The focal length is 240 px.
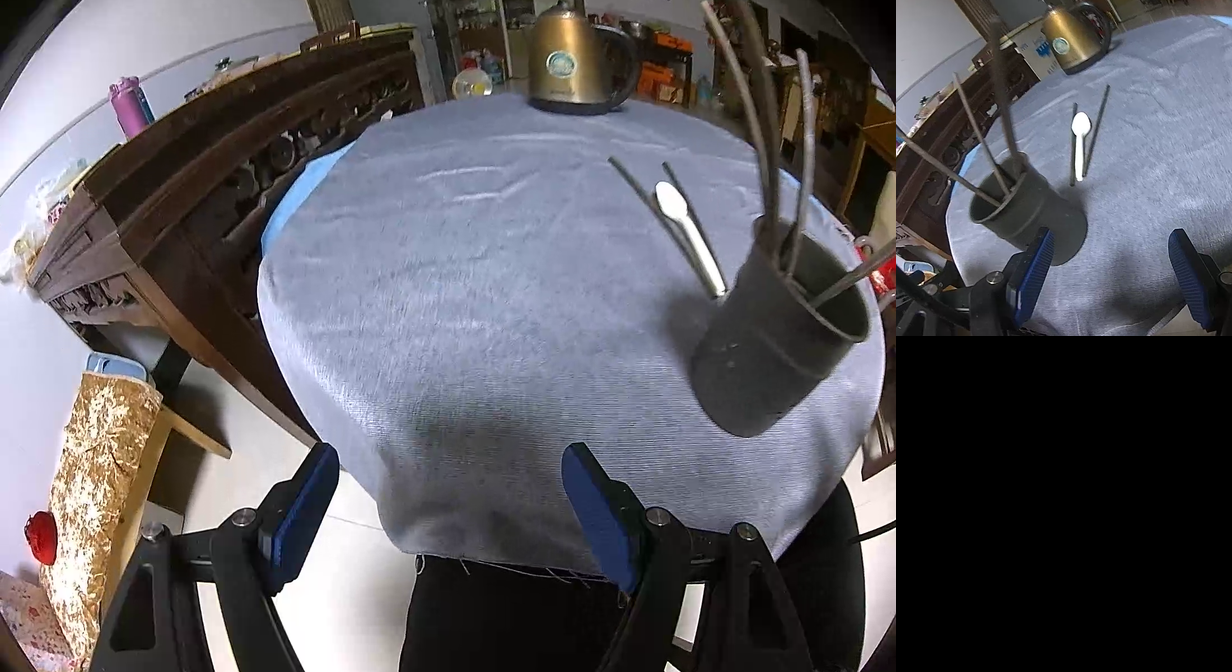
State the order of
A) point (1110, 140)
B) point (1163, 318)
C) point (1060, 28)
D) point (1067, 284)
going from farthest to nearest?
point (1060, 28) > point (1110, 140) > point (1067, 284) > point (1163, 318)

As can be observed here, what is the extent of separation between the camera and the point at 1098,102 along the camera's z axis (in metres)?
0.455

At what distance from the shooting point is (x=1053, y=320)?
0.211m

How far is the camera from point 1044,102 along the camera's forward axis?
0.658m

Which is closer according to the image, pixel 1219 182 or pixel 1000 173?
pixel 1219 182

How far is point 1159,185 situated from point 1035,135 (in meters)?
0.354

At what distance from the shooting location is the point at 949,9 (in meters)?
2.068

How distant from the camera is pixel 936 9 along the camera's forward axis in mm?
1903

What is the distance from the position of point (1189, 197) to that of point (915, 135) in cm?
71.0

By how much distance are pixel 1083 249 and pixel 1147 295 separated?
0.088 metres

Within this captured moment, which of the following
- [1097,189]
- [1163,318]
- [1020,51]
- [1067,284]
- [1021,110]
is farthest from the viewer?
[1020,51]

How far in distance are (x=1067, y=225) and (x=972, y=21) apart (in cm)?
310.0

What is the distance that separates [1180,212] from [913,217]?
636 millimetres

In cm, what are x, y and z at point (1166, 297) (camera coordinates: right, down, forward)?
(8.5, 11.5, 16.9)

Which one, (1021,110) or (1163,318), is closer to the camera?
(1163,318)

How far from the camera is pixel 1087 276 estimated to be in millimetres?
217

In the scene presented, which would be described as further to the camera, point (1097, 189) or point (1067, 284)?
point (1097, 189)

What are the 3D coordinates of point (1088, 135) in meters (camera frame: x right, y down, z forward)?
(0.040, -0.054, 0.389)

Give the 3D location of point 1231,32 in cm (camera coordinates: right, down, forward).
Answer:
(33.7, -29.5, 34.3)

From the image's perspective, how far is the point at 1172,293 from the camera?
16.8cm

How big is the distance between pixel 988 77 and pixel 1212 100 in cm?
88.7

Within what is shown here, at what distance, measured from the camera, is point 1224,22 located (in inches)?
15.36

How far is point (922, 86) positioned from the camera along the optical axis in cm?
172.0
